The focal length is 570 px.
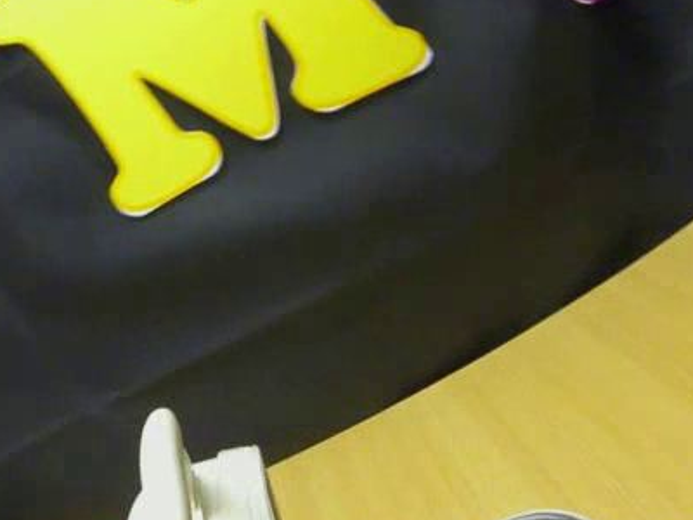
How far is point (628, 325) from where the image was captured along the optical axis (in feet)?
1.800

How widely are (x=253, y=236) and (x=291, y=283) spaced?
62 mm

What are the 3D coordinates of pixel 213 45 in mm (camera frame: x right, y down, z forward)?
(-102, -223, 455)

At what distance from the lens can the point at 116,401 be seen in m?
0.494

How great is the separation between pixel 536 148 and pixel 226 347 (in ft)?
1.313

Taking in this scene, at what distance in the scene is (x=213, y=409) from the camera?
0.524 meters

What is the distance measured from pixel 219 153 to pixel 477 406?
369 mm

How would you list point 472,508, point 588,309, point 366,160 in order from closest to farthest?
point 472,508 < point 366,160 < point 588,309

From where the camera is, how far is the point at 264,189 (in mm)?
493

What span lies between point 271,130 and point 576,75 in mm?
353

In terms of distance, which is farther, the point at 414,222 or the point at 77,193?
the point at 414,222

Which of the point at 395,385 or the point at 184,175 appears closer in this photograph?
the point at 184,175

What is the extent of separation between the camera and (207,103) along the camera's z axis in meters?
0.464

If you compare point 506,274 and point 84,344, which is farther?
point 506,274

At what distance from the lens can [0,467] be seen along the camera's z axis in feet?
1.542

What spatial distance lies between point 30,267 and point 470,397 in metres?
0.462

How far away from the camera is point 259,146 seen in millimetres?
484

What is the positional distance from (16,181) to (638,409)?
613mm

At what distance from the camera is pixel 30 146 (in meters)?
0.431

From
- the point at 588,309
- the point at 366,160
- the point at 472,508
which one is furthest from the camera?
the point at 588,309

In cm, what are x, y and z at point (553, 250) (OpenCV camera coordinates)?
(23.5, -2.1, 59.1)

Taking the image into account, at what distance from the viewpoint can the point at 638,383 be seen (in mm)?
469

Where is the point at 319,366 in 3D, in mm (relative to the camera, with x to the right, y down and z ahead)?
(-25, 121, 545)
